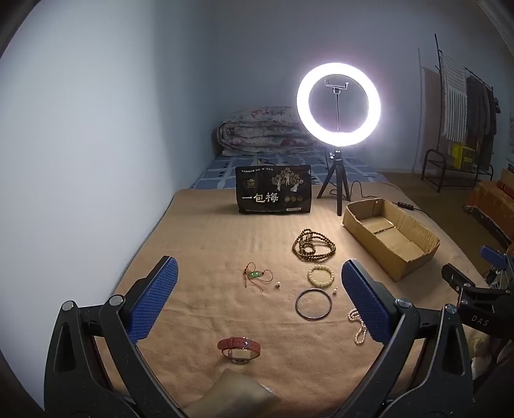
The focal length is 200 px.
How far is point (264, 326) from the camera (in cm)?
30.3
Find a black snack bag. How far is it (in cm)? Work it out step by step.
Pixel: (265, 189)
Edges: (236, 189), (311, 188)
Apparent span = √((311 − 236)² + (189 − 188)²) = 75 px
Physical span ≈ 23.5 cm
Distance from the camera = focal length × physical span ÷ apparent span = 200 × 23.5 ÷ 75 = 62.7 cm
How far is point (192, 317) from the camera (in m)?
0.318
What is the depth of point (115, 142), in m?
0.404
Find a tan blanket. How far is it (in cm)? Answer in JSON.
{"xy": [313, 365], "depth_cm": 22.5}
